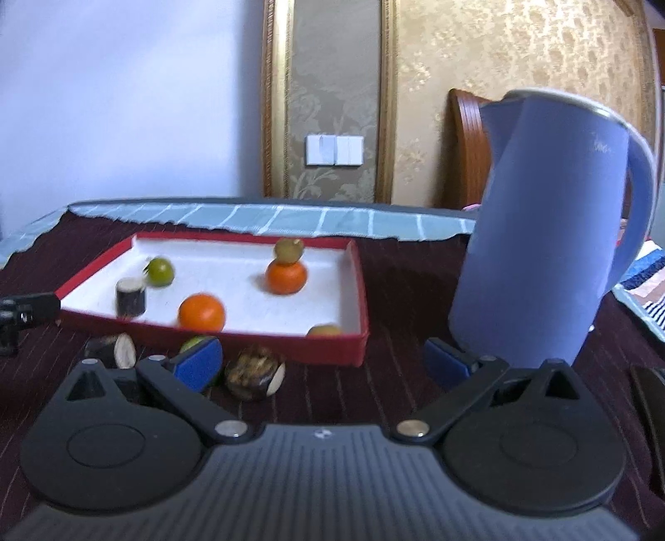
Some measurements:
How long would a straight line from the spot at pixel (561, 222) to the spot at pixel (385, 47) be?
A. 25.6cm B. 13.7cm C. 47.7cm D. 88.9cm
D

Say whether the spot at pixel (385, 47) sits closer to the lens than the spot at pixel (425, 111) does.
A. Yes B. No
A

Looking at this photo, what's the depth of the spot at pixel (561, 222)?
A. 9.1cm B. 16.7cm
B

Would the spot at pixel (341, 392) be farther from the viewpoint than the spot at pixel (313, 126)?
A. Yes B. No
B

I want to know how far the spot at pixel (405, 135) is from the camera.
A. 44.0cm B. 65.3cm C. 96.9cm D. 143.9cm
C

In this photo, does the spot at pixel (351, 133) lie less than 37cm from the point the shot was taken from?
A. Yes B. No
B

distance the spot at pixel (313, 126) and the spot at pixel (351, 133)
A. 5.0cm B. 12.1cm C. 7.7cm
B

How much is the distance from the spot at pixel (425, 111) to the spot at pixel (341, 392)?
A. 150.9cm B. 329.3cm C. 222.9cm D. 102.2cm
D

